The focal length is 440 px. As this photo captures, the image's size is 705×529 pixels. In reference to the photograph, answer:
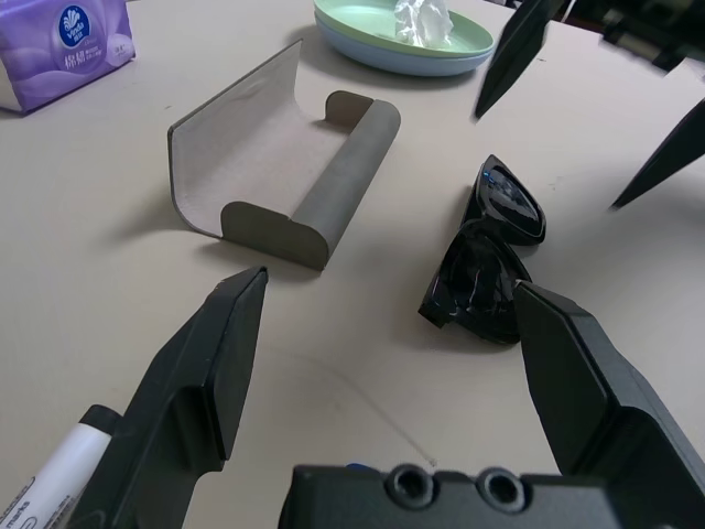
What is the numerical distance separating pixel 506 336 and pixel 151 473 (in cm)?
17.0

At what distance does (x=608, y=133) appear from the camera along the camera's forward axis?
1.294 ft

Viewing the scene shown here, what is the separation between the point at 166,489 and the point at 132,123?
0.285 m

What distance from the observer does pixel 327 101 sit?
0.320 metres

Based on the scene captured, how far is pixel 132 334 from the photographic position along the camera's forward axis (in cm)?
18.1

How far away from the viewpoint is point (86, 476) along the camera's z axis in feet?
0.436

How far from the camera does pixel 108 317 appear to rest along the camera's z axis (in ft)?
0.608

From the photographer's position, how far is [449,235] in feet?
0.847

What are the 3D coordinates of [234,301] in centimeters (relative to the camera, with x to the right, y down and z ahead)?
(-2.8, 0.8, 10.1)

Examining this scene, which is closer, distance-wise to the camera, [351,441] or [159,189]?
[351,441]

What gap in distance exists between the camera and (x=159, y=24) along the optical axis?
426mm

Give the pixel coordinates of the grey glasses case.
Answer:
(280, 177)

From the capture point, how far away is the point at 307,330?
0.642 ft

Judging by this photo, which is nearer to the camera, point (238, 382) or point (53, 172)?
point (238, 382)

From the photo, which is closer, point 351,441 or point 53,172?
point 351,441

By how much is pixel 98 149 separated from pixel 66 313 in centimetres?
13.2

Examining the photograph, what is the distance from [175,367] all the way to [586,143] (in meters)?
0.398

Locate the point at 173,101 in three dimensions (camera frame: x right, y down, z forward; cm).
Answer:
(-13.4, -12.5, 32.3)
